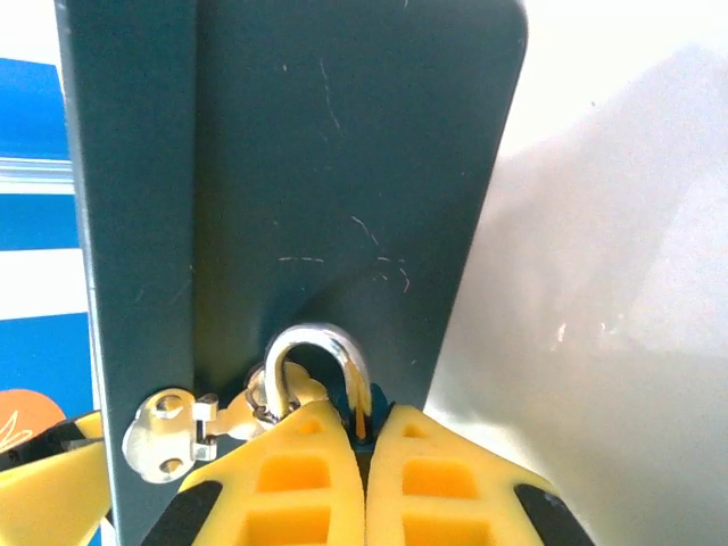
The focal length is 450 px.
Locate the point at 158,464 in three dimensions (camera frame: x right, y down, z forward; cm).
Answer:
(-4.4, 4.1, 9.5)

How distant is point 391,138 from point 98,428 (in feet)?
0.806

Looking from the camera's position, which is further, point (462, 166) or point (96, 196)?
point (462, 166)

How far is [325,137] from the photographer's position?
3.07 inches

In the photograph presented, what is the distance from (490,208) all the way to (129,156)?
0.069m

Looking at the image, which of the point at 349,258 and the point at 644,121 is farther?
the point at 349,258

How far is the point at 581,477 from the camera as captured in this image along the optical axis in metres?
0.080

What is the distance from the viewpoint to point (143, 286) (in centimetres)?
7.8

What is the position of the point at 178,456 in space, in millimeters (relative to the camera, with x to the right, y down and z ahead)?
(-40, 40, 96)

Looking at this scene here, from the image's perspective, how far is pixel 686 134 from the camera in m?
0.062

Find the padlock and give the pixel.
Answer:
(313, 354)

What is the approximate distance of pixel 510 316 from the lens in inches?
3.64

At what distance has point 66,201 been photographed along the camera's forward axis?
755mm

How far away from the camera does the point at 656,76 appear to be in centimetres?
6.4

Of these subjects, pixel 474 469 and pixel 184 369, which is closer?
pixel 474 469

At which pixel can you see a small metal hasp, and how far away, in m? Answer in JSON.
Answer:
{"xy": [171, 435], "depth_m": 0.093}

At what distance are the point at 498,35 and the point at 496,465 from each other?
74mm

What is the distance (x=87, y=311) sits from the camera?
0.725 m

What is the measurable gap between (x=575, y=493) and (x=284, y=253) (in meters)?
0.070
